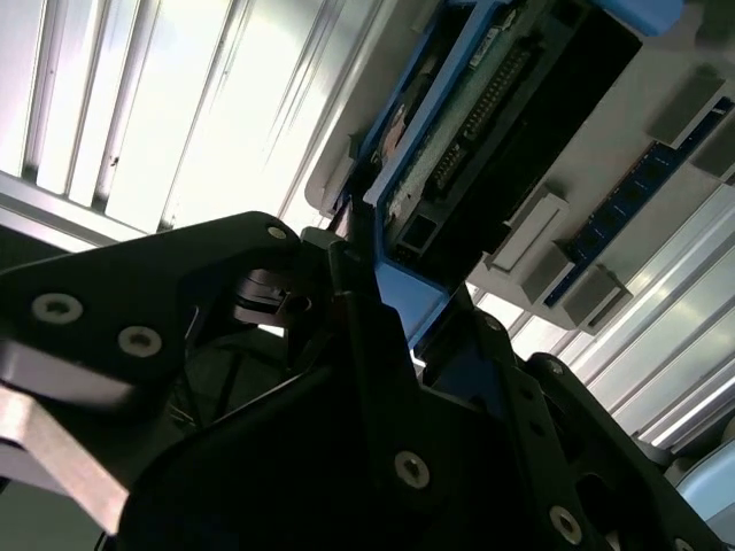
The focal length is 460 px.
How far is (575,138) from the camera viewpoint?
0.807 ft

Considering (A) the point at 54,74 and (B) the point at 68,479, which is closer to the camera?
(B) the point at 68,479

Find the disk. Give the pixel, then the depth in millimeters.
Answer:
(494, 126), 112 millimeters

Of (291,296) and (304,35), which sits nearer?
(291,296)

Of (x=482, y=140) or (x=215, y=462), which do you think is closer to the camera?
(x=215, y=462)

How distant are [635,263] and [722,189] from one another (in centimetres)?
6.3

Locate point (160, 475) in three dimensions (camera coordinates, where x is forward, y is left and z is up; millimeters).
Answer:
(58, 26, -26)

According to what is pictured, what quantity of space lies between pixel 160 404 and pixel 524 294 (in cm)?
26.3

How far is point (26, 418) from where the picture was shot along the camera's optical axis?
0.06 metres

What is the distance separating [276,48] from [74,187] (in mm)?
148

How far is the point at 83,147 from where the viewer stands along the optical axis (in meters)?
0.26

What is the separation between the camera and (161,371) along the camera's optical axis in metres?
0.07

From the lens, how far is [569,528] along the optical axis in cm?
6.9

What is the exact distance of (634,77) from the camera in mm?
231

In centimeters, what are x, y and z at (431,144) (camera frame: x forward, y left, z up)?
(13.3, -1.9, 3.7)

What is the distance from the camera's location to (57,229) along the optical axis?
0.920ft

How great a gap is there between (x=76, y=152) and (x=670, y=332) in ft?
1.33

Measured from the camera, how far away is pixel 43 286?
69mm
